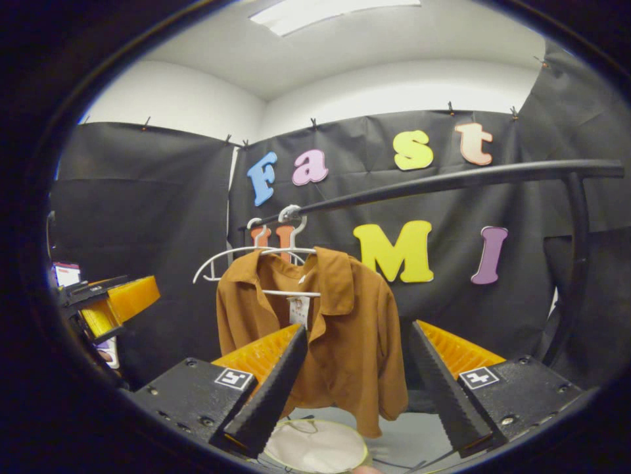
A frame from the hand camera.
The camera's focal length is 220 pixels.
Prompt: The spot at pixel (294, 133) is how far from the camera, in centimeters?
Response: 123.6 cm

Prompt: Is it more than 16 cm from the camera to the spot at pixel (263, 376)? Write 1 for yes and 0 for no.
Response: 0

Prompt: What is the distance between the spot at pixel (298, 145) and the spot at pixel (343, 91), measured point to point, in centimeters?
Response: 92.1 cm

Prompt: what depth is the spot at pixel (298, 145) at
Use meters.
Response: 1.212 m

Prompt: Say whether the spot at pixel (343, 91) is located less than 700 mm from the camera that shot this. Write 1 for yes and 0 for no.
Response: 0

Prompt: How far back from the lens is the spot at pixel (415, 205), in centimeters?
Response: 90.3 cm

